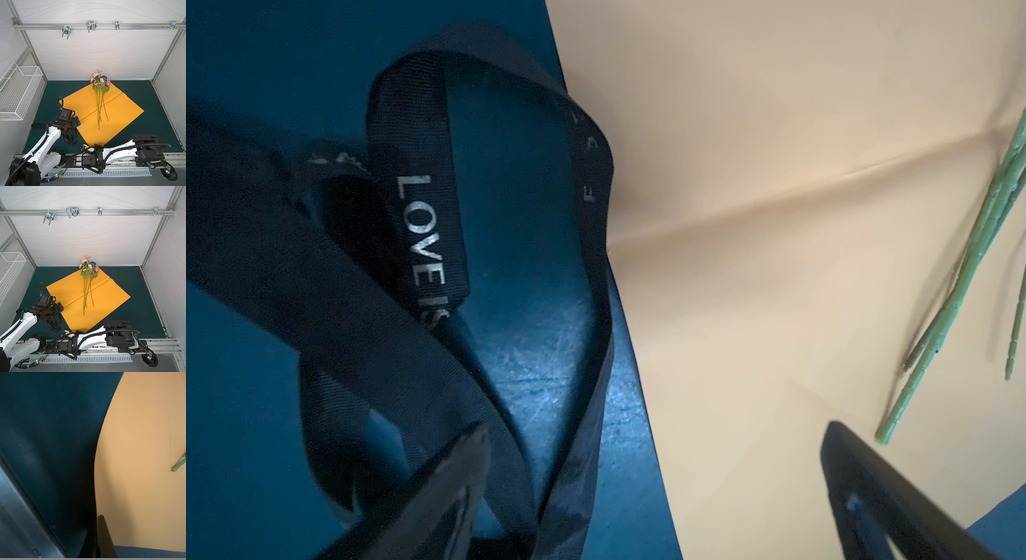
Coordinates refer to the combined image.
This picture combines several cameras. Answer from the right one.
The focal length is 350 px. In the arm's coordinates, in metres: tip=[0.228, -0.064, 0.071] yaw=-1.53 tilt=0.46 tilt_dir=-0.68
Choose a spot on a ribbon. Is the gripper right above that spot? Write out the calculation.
Ribbon: pixel (429, 237)
Going straight down, the gripper lands at: (608, 359)
Gap right in the image ≈ -0.064 m
Gap up in the image ≈ 0.049 m
Image right, in the arm's axes = (cos(yaw), sin(yaw)) = (cos(-1.53), sin(-1.53)) = (0.041, -0.999)
Image up, in the arm's axes = (-sin(yaw), cos(yaw)) = (0.999, 0.041)
Move = gap right × image right + gap up × image up = -0.064 × (0.041, -0.999) + 0.049 × (0.999, 0.041) = (0.046, 0.066) m
Target = tip + move = (0.228, -0.064) + (0.046, 0.066) = (0.274, 0.002) m
Distance to move = √(0.046² + 0.066²) = 0.080 m
Lined up (within 0.02 m)? 0.080 ≥ 0.02, so no
